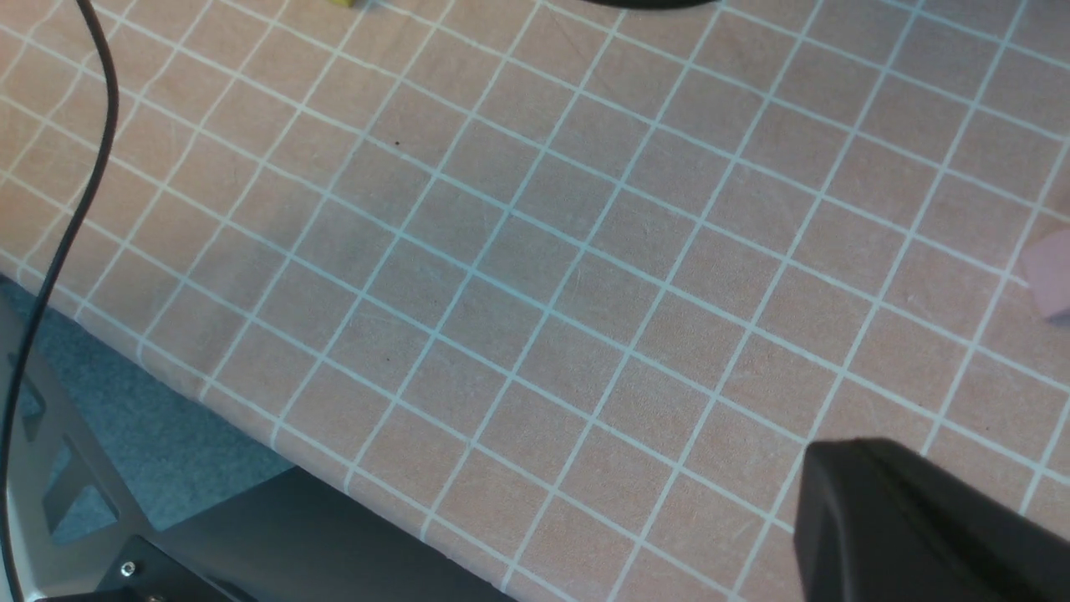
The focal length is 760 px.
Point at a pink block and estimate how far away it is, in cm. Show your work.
Location: (1046, 256)
Opposite edges: (1045, 237), (1045, 317)
Apparent size = 317 - 237 = 80 px
Real size ≈ 3.6 cm
Distance from the camera = focal length × real size / apparent size = 760 × 3.6 / 80 = 34.2 cm
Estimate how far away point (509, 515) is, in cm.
35.7
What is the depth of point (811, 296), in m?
0.367
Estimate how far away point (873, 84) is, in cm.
39.2
